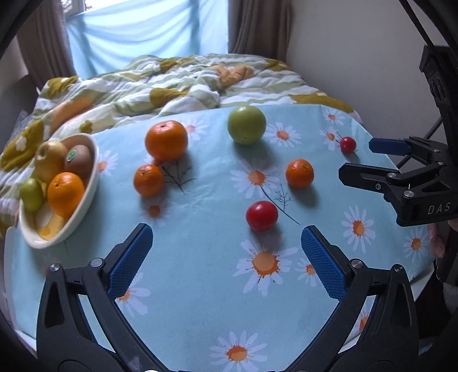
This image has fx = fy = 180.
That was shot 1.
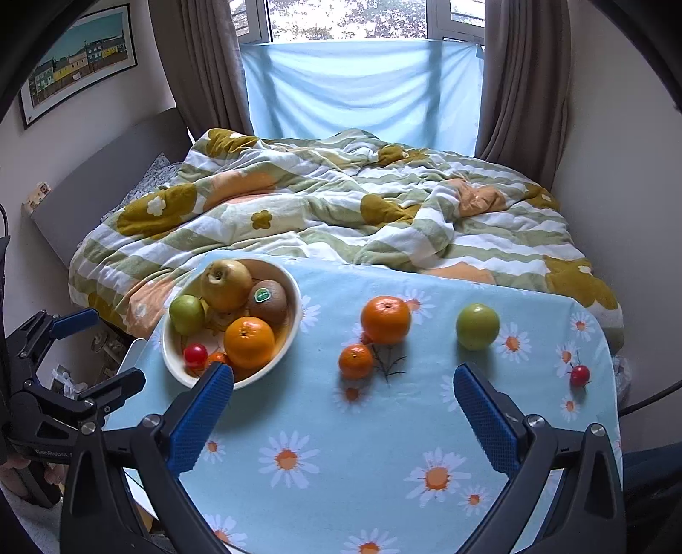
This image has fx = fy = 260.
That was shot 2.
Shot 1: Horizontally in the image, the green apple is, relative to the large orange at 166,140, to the right.
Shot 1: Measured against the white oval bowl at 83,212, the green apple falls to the right in the image.
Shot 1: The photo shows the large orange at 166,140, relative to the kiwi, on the right.
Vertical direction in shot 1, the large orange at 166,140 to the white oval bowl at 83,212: down.
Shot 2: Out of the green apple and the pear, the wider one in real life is the pear.
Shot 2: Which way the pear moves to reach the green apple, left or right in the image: right.
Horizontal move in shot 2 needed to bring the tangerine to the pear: left.
